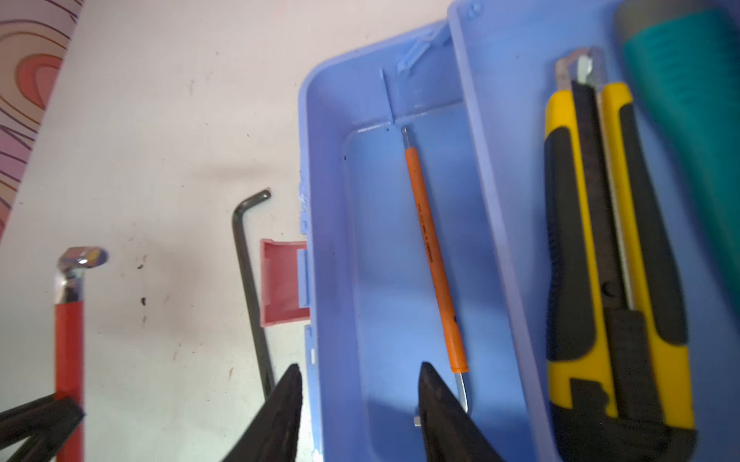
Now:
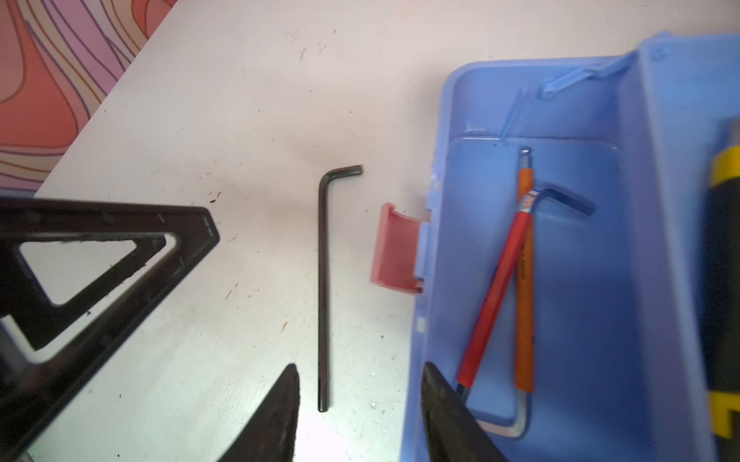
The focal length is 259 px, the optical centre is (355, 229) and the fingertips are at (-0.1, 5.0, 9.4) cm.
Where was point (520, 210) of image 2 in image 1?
[414, 192]
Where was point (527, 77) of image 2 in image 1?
[380, 60]
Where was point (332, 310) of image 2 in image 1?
[269, 344]
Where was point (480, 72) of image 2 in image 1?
[330, 71]
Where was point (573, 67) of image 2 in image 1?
[413, 41]
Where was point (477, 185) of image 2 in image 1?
[377, 177]
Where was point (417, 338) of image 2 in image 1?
[312, 370]
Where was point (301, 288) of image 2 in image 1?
[239, 330]
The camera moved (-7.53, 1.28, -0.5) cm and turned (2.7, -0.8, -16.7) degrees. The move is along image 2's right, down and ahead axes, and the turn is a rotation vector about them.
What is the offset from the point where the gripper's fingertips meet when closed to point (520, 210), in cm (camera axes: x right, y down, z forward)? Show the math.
In image 1: (414, 192)
Lens distortion: small
Corrected for the turn = (414, 192) rotated by (-2.7, 0.8, 16.7) degrees = (424, 223)
Disparity in x = 424 − 520 = -96 px
Pixels from centre = 424 − 355 = 69 px
Depth = (focal length × move right − pixels from centre × move ahead) / disparity = (259 × (-7.53) − 69 × (-0.5)) / (-96) = (-1950.27 − (-34.5)) / (-96) = -1915.77 / (-96) = 20.0 cm
Right of the camera = (x − centre x) × depth / focal length = (520 − 355) × 20.0 / 259 = 12.7 cm
Down from the camera = (y − centre y) × depth / focal length = (210 − 229) × 20.0 / 259 = -1.5 cm
Offset = (right, down, depth) − fingertips = (12.7, -1.5, 20.0) − (-0.1, 5.0, 9.4) = (12.8, -6.5, 10.6) cm
If I closed now, would that point be between the fingertips? no
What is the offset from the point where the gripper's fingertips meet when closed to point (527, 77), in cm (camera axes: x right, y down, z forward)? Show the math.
In image 1: (380, 60)
Lens distortion: small
Corrected for the turn = (380, 60) rotated by (-2.7, 0.8, 16.7) degrees = (427, 91)
Disparity in x = 427 − 527 = -100 px
Pixels from centre = 427 − 355 = 72 px
Depth = (focal length × move right − pixels from centre × move ahead) / disparity = (259 × (-7.53) − 72 × (-0.5)) / (-100) = (-1950.27 − (-36)) / (-100) = -1914.27 / (-100) = 19.1 cm
Right of the camera ≈ 12.8 cm
Down from the camera ≈ -10.6 cm
Offset = (right, down, depth) − fingertips = (12.8, -10.6, 19.1) − (-0.1, 5.0, 9.4) = (12.9, -15.6, 9.7) cm
If I closed now, would that point be between the fingertips? no
